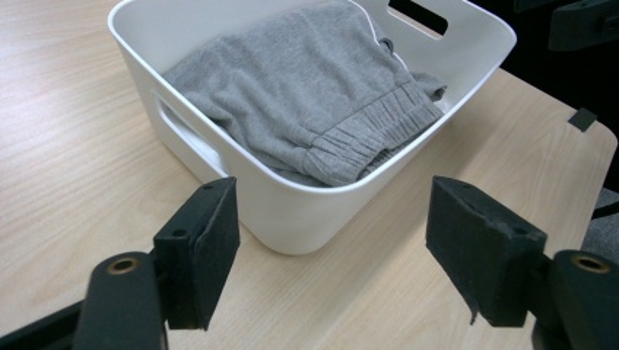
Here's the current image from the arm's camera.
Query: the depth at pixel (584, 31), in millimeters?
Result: Roughly 166 millimeters.
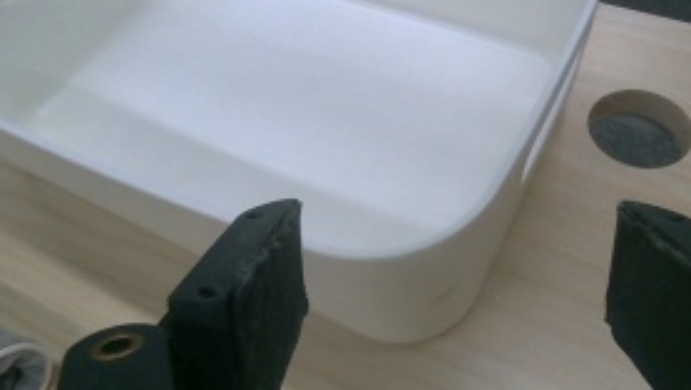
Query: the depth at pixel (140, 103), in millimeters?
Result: Roughly 315 millimeters.
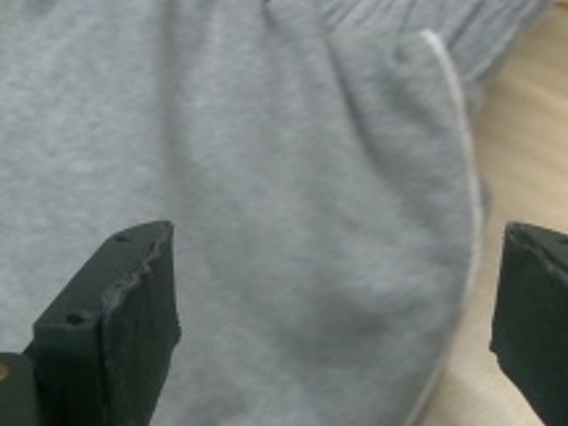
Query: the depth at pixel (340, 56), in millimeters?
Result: Roughly 159 millimeters.
